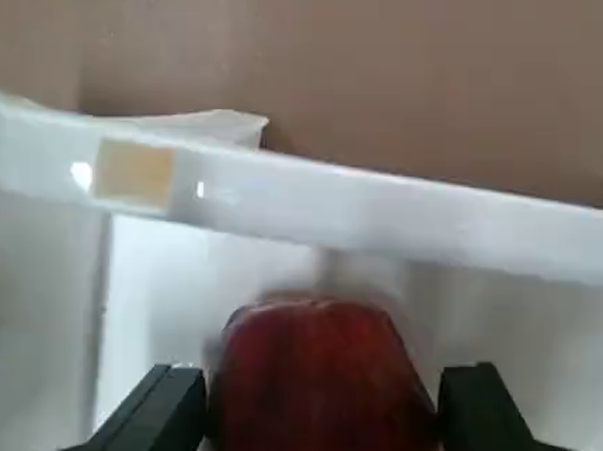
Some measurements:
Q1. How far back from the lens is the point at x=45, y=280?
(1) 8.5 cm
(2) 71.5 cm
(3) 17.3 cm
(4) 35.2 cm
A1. (3) 17.3 cm

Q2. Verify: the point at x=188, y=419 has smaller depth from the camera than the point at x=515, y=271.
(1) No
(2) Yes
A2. (1) No

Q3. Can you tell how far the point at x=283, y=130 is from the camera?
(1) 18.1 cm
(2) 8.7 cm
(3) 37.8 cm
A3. (1) 18.1 cm

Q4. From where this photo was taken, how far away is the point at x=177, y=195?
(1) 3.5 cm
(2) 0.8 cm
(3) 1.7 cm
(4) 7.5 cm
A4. (4) 7.5 cm

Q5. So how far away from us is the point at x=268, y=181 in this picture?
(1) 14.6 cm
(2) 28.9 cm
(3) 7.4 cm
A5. (3) 7.4 cm

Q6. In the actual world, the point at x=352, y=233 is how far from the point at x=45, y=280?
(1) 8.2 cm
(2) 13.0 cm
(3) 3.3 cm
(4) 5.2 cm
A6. (2) 13.0 cm

